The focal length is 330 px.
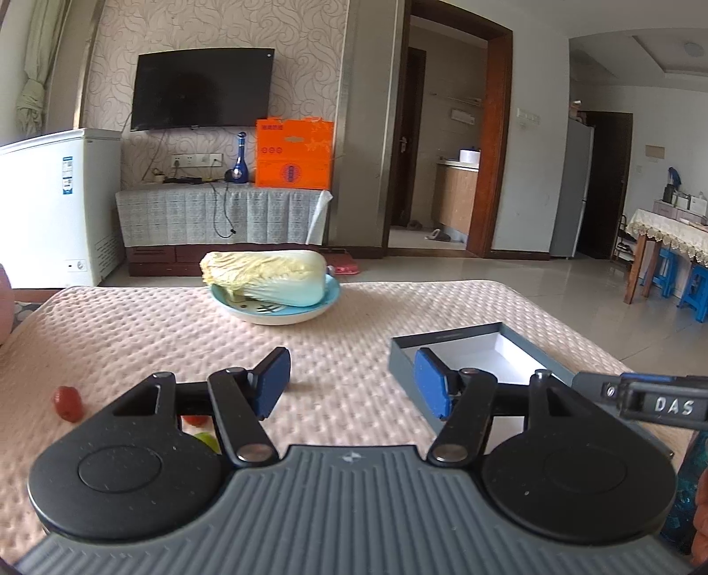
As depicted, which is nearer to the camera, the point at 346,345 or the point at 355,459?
the point at 355,459

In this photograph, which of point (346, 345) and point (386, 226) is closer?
point (346, 345)

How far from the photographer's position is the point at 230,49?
1.590 meters

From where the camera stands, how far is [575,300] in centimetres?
200.0

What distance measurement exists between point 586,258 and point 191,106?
14.055ft

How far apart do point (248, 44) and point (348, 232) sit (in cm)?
149.1

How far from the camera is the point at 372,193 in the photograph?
7.293ft

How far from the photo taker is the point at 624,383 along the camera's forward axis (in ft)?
0.457

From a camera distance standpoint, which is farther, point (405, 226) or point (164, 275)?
point (405, 226)

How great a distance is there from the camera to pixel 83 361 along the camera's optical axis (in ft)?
0.961

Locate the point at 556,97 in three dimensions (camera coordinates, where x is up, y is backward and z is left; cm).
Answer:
(166.7, -230.0, -188.6)

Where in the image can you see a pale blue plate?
[277, 315]

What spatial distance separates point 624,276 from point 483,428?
3969 millimetres

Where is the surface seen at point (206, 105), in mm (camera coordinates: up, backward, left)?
(1059, -1698, 901)

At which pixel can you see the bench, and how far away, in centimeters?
(132, 327), 38.6 centimeters

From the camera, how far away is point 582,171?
271.6cm

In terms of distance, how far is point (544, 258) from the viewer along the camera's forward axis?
2926 millimetres

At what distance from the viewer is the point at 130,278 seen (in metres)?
1.599

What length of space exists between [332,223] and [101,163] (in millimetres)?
1547
